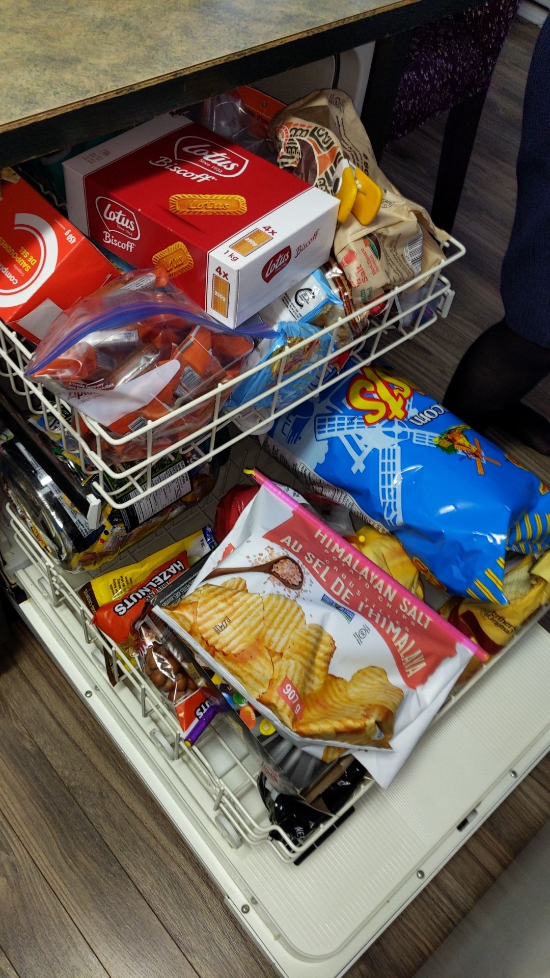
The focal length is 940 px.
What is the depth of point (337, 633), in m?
0.97
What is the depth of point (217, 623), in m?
0.94
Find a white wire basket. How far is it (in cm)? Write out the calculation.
Location: (159, 715)
Edges: (10, 508), (300, 856)
Size in pixels = sqrt((300 - 10)^2 + (856 - 508)^2) = 453 px
True size: about 49.5 cm
Depth = focal length * true size / size in pixels = 940 * 49.5 / 453 = 102.7 cm
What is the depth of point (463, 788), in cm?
102.9
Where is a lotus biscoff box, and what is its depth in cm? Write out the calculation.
Location: (200, 214)
Edges: (63, 163), (324, 259)
Size in pixels = sqrt((324 - 63)^2 + (259 - 163)^2) = 278 px
True size: about 25.9 cm
Depth = focal length * true size / size in pixels = 940 * 25.9 / 278 = 87.6 cm
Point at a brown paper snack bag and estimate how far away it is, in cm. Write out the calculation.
Location: (396, 215)
Edges: (299, 100), (416, 288)
Size in pixels = sqrt((416 - 299)^2 + (288 - 100)^2) = 221 px
True size: about 22.4 cm
Depth = focal length * true size / size in pixels = 940 * 22.4 / 221 = 95.3 cm
